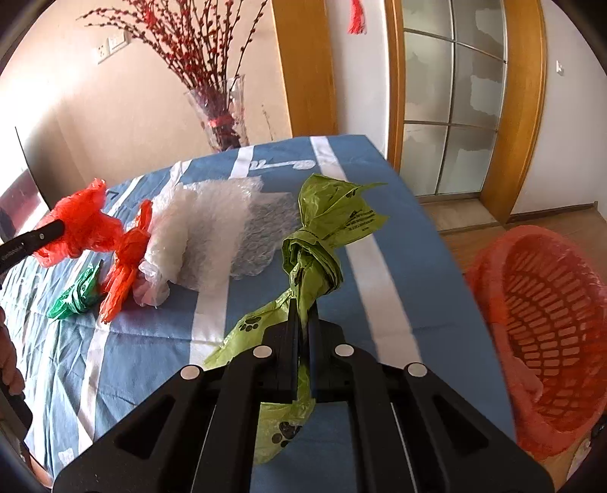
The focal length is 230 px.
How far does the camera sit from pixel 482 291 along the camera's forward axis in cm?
16.8

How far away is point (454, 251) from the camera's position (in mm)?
1113

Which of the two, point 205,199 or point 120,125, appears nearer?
point 205,199

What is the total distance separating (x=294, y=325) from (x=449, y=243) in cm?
135.4

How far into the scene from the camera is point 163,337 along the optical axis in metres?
0.156

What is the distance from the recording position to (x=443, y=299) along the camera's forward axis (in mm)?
155

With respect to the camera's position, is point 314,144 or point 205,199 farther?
point 314,144

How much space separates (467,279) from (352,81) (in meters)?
0.728

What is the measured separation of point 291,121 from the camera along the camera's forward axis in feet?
2.342

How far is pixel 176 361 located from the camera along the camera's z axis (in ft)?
0.463

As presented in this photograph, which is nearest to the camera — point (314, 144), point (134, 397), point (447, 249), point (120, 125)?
point (134, 397)

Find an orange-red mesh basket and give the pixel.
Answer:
(546, 334)

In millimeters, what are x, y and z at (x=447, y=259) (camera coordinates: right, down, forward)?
(129, 12, 181)

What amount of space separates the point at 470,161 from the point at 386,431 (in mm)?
1670

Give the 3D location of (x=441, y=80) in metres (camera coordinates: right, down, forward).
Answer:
(0.712, -0.856, 0.815)

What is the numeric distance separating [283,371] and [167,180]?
0.410 meters

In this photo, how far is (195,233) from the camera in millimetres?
193

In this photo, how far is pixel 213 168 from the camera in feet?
1.176

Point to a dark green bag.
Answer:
(78, 292)
